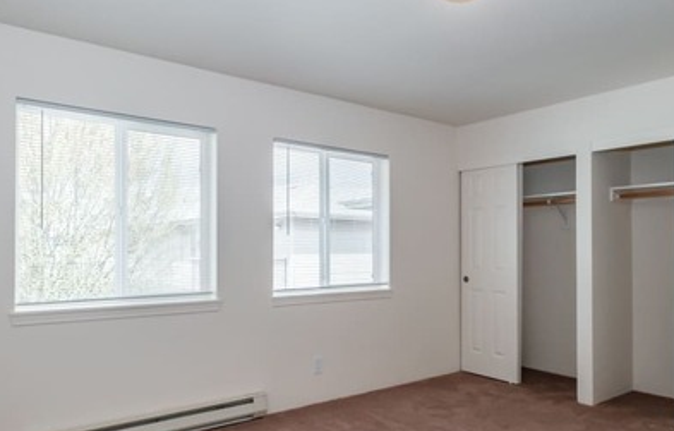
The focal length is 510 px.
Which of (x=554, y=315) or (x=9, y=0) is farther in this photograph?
(x=554, y=315)

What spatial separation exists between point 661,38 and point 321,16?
2.02 metres

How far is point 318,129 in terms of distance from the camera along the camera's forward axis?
4240mm

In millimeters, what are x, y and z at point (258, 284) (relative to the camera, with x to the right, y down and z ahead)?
(-591, 516, 3828)

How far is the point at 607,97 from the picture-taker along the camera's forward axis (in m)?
4.14

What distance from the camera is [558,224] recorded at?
5.08 meters

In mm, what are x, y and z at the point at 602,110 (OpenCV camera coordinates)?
(2134, -837, 4169)

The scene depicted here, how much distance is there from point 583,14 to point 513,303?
274 cm

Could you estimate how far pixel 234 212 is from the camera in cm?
373

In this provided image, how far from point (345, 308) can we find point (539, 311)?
2.18m

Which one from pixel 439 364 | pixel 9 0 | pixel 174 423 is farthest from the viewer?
pixel 439 364

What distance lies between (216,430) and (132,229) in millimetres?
1472

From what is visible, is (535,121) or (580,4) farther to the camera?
(535,121)

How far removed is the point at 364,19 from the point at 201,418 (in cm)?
270

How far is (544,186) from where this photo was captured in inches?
203

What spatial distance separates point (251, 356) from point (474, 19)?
2.67 metres

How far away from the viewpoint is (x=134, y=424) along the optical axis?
10.3 ft

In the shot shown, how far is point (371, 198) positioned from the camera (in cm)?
472

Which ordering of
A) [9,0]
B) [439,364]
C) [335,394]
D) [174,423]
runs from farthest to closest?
[439,364]
[335,394]
[174,423]
[9,0]

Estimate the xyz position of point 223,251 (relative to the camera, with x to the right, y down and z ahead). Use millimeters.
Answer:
(-812, 260, 3671)

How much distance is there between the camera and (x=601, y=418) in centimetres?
381

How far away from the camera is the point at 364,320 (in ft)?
14.6
